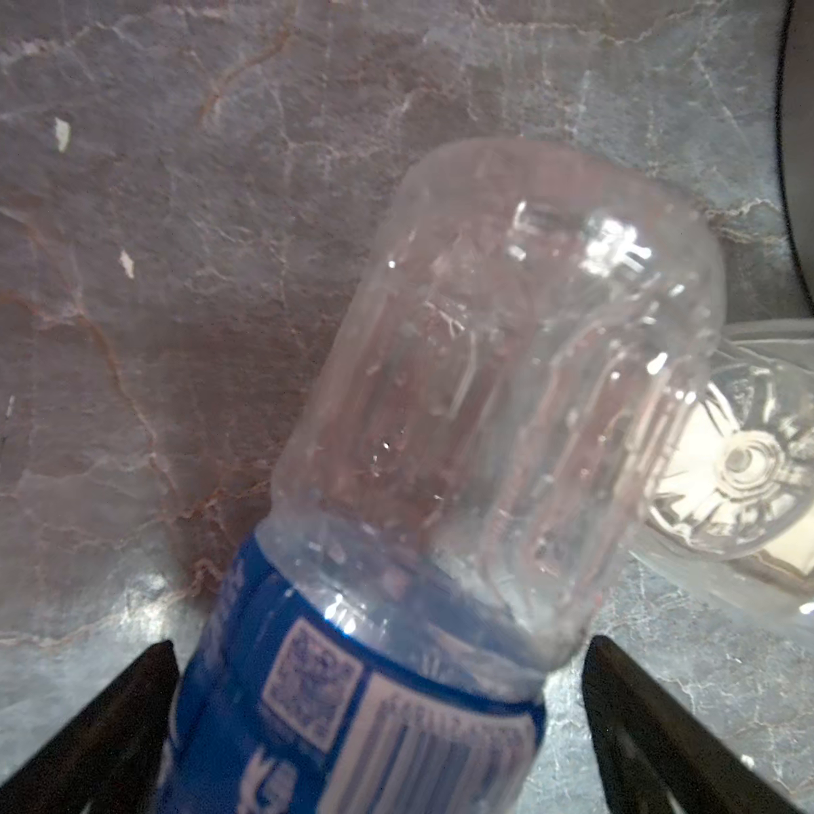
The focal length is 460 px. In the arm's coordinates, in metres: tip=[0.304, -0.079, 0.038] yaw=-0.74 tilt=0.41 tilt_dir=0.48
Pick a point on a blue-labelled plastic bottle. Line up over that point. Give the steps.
Blue-labelled plastic bottle: pixel (368, 676)
Where the gripper would land: (375, 669)
Error right in the image ~ -0.006 m
Error up in the image ~ 0.015 m
Image right, in the arm's axes = (cos(yaw), sin(yaw)) = (cos(-0.74), sin(-0.74)) = (0.738, -0.674)
Image up, in the arm's axes = (-sin(yaw), cos(yaw)) = (0.674, 0.738)
Move = error right * image right + error up * image up = -0.006 * (0.738, -0.674) + 0.015 * (0.674, 0.738) = (0.006, 0.015) m
Goal = tip + move = (0.304, -0.079) + (0.006, 0.015) = (0.310, -0.064) m
Length of the move = sqrt(0.006**2 + 0.015**2) = 0.016 m
Already lined up (within 0.02 m)? 0.016 < 0.02, so yes
